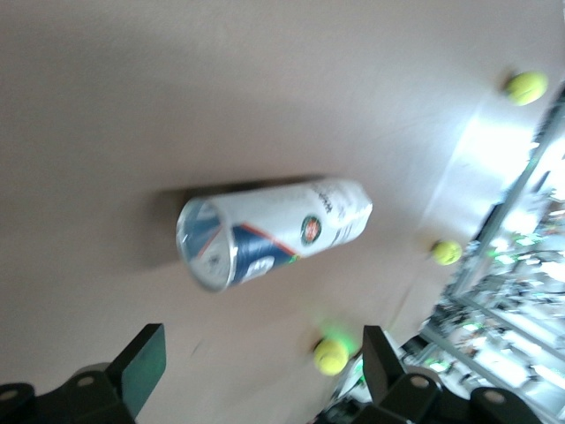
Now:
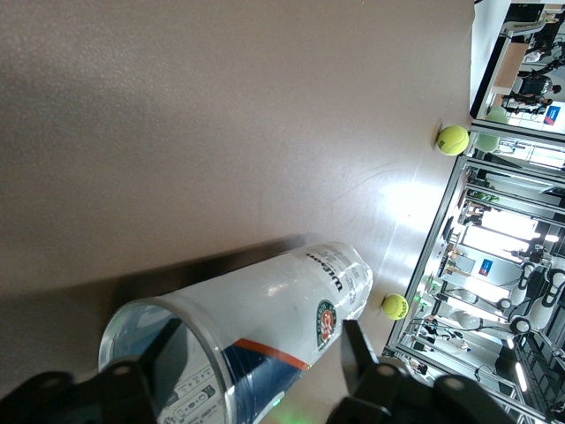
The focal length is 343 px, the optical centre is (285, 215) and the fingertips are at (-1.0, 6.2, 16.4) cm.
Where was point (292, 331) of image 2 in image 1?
[280, 227]
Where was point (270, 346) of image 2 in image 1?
[262, 231]
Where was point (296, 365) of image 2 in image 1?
[280, 247]
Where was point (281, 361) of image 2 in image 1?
[268, 241]
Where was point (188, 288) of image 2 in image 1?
[226, 194]
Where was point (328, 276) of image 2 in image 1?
[321, 203]
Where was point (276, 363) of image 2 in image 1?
[265, 241]
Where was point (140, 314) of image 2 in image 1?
[199, 209]
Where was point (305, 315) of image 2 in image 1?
[293, 220]
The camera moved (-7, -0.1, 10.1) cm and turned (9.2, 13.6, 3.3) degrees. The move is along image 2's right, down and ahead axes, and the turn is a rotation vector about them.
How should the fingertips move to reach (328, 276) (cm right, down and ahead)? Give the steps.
Same point in image 1: (321, 203)
Lens distortion: small
With the camera's turn undone = (321, 203) rotated by (-9.2, -13.6, -3.3) degrees = (240, 259)
Shift in x = 240 - 328 = -88 px
Pixels from centre = 240 - 285 = -45 px
Depth = (focal length × move right - pixels from centre × move ahead) / shift = (343 × (-7) - (-45) × 10.1) / (-88) = (-2401 - (-454.5)) / (-88) = -1946.5 / (-88) = 22.1 cm
Right of the camera = (x - centre x) × depth / focal length = (328 - 285) × 22.1 / 343 = 2.8 cm
Down from the camera = (y - centre y) × depth / focal length = (276 - 215) × 22.1 / 343 = 3.9 cm
Offset = (right, down, depth) - fingertips = (2.8, 3.9, 22.1) - (-1.0, 6.2, 16.4) = (3.8, -2.3, 5.7) cm
Between the fingers? no
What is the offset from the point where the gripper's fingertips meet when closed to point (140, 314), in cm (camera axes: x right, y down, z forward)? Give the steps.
Same point in image 1: (199, 209)
Lens distortion: small
With the camera's turn undone = (199, 209) rotated by (-9.2, -13.6, -3.3) degrees = (105, 275)
Shift in y = 275 - 314 = -39 px
Pixels from centre = 275 - 215 = 60 px
Depth = (focal length × move down - pixels from centre × move ahead) / shift = (343 × (-0.1) - 60 × 10.1) / (-39) = (-34.3 - 606) / (-39) = -640.3 / (-39) = 16.4 cm
Right of the camera = (x - centre x) × depth / focal length = (140 - 285) × 16.4 / 343 = -6.9 cm
Down from the camera = (y - centre y) × depth / focal length = (314 - 215) × 16.4 / 343 = 4.7 cm
Offset = (right, down, depth) - fingertips = (-6.9, 4.7, 16.4) - (-1.0, 6.2, 16.4) = (-5.9, -1.5, 0.0) cm
Between the fingers? no
